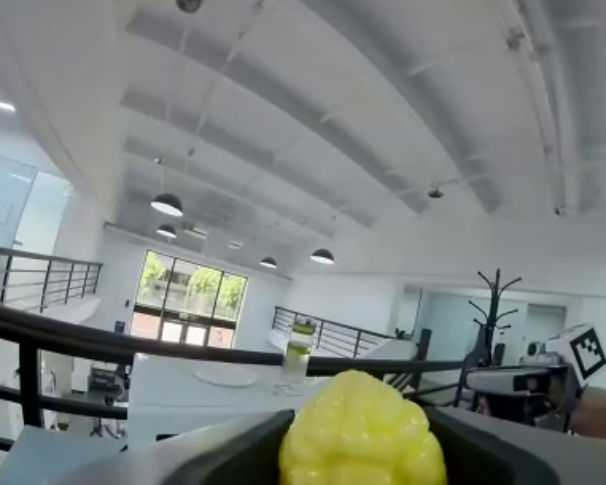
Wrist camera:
**Question:** Okay, point (x=438, y=352) versus point (x=242, y=252): which one's closer to the camera?
**Answer:** Point (x=438, y=352)

**Question:** Who is nearer to the camera, point (x=139, y=385) or point (x=384, y=212)?
**Answer:** Point (x=139, y=385)

**Question:** checking depth order, point (x=142, y=209) or point (x=349, y=126) nearer the camera?
**Answer:** Point (x=349, y=126)

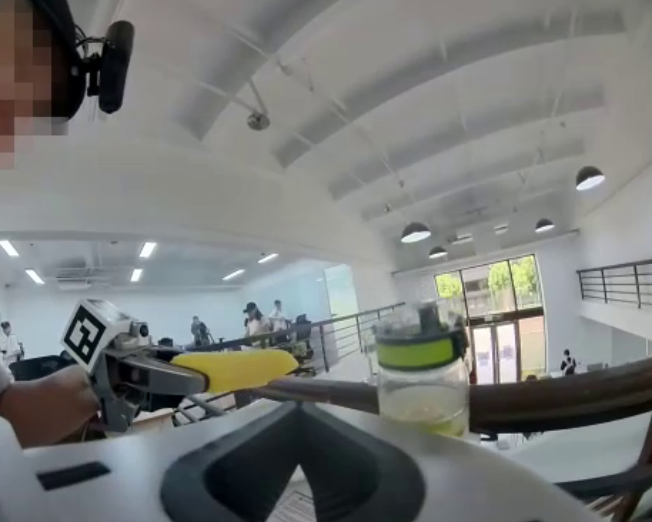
**Question:** Okay, point (x=430, y=186) versus point (x=254, y=234): which one's closer to the camera?
**Answer:** Point (x=254, y=234)

**Question:** Who is nearer to the camera, point (x=377, y=159) or point (x=421, y=351)?
**Answer:** Point (x=421, y=351)

**Question:** checking depth order, point (x=400, y=147) or point (x=307, y=264) nearer the camera?
**Answer:** Point (x=400, y=147)

